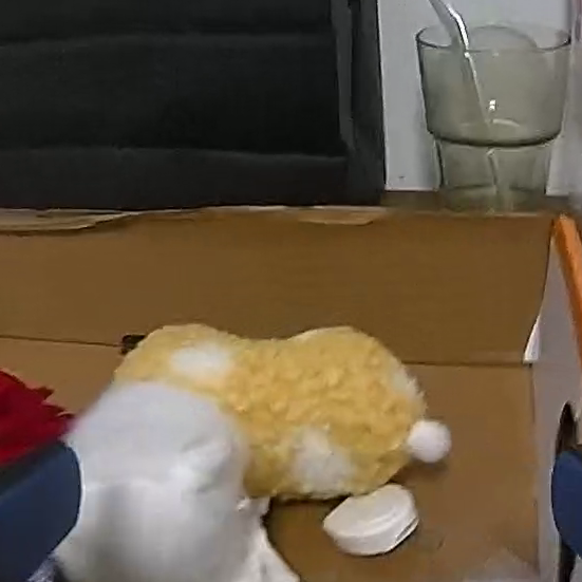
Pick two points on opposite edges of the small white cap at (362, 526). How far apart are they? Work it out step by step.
Real size ~ 2.8 cm
Opposite edges: (332, 538), (416, 508)
Size in pixels = sqrt((416 - 332)**2 + (538 - 508)**2) = 89 px
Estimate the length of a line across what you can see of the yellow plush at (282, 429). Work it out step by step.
Real size ~ 5.1 cm
Opposite edges: (282, 496), (284, 339)
Size in pixels = sqrt((284 - 282)**2 + (496 - 339)**2) = 157 px
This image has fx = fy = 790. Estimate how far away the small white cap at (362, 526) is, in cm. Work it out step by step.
Distance = focal length * real size / size in pixels = 790 * 2.8 / 89 = 24.9 cm
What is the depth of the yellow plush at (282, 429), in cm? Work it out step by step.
Distance = focal length * real size / size in pixels = 790 * 5.1 / 157 = 25.7 cm
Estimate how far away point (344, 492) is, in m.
0.249
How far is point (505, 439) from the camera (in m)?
0.289
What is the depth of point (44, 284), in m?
0.354
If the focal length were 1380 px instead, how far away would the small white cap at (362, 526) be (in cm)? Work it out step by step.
Distance = focal length * real size / size in pixels = 1380 * 2.8 / 89 = 43.4 cm
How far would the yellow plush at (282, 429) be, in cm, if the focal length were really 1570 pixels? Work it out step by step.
Distance = focal length * real size / size in pixels = 1570 * 5.1 / 157 = 51.0 cm
